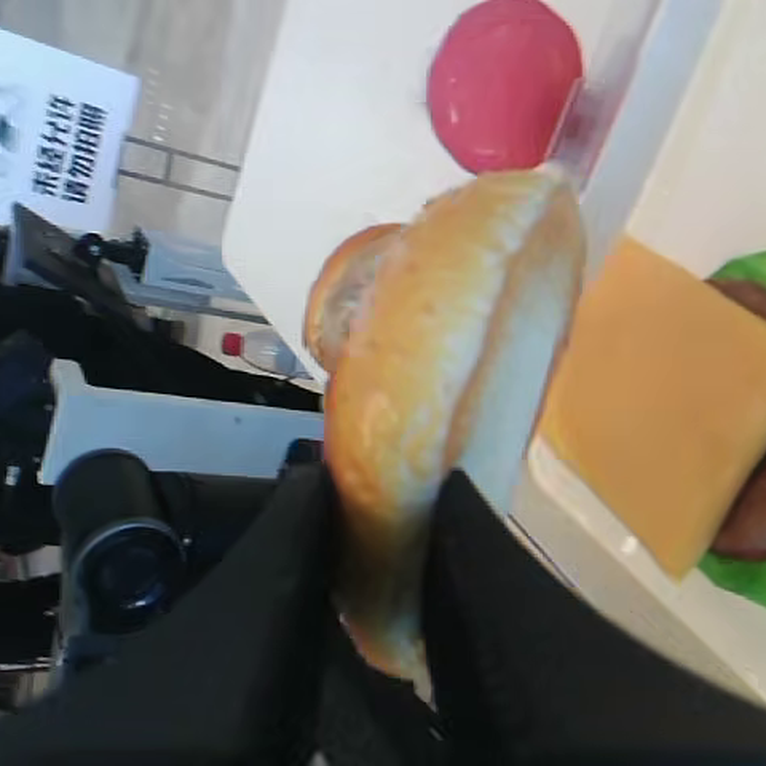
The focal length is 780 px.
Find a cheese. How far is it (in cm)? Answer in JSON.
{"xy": [674, 390], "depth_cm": 25.2}
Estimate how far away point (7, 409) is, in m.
0.43
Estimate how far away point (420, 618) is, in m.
0.11
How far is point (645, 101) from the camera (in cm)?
32.6
